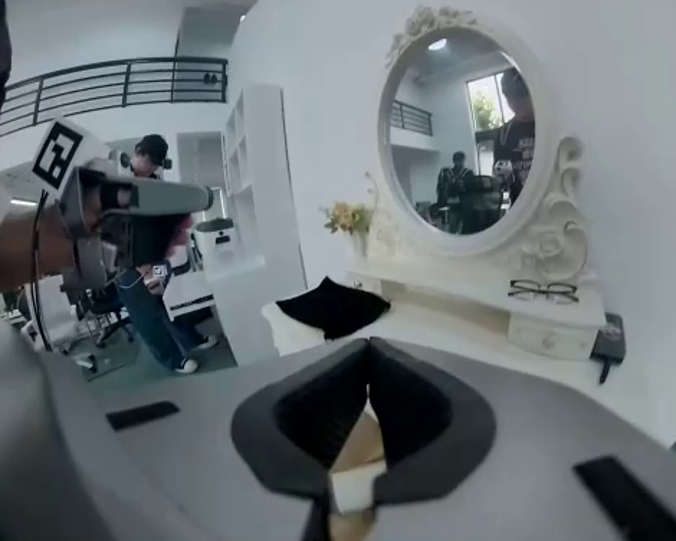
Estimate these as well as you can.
Range to the spot at x=420, y=128? Report lengths in millimetres. Tell me briefly.
512 millimeters from the camera.
Range to the spot at x=435, y=76? Report lengths in millimetres. Tell me briefly.
407 millimeters from the camera.
Range to the spot at x=393, y=245? Report lengths in millimetres. Tell me briefly.
714 millimeters from the camera.
Range to the spot at x=517, y=68? Report lengths in millimetres. Tell me briefly.
241 millimeters from the camera.
Range to the spot at x=278, y=259? Report lengths in millimetres. Tell me briefly.
1363 millimeters from the camera.
Range to the spot at x=416, y=299? Report lengths in millimetres. Tell me briefly.
619 millimeters from the camera.
